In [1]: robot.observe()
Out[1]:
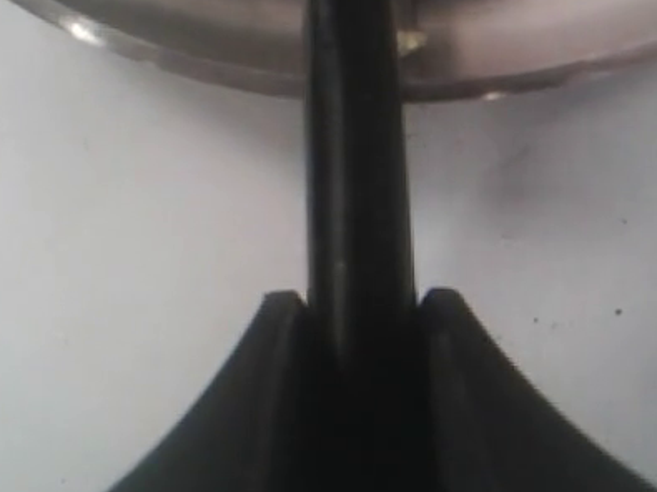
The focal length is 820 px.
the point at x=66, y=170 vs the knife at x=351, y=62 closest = The knife at x=351, y=62.
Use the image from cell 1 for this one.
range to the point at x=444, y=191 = 15 cm.
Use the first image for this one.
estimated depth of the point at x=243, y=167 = 15 cm.
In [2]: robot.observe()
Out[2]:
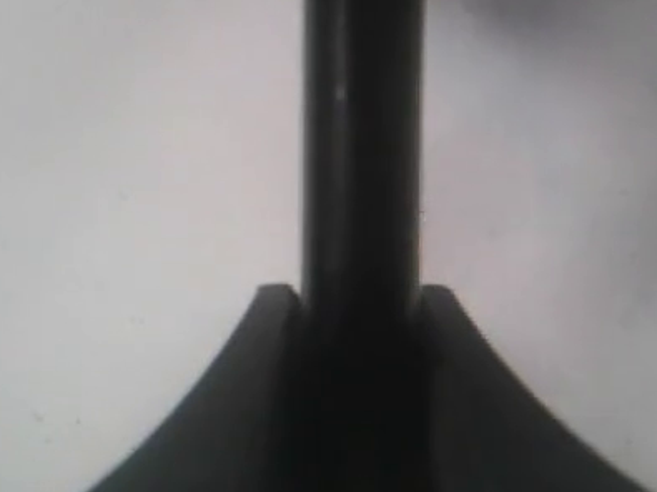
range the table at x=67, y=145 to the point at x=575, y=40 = 8 cm.
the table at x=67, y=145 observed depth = 14 cm.
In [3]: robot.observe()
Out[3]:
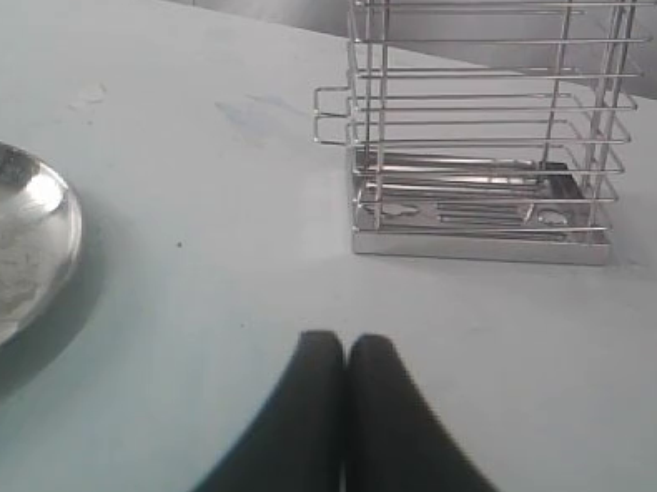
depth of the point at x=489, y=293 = 43 cm.
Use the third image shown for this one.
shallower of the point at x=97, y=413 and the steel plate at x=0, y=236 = The point at x=97, y=413.
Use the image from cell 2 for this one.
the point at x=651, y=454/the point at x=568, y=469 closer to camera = The point at x=568, y=469.
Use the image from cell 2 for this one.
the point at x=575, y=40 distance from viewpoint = 12 cm.
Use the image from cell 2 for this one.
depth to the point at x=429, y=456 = 8 cm.
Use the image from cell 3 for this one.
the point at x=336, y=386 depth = 10 cm.
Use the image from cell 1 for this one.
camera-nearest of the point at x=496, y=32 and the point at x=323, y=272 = The point at x=323, y=272.
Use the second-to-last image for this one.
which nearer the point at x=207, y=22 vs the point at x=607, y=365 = The point at x=207, y=22.
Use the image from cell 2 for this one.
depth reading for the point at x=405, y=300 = 10 cm.
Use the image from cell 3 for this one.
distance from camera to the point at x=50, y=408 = 36 cm.
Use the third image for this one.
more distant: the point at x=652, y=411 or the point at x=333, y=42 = The point at x=333, y=42.
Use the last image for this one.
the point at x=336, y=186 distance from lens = 51 cm.
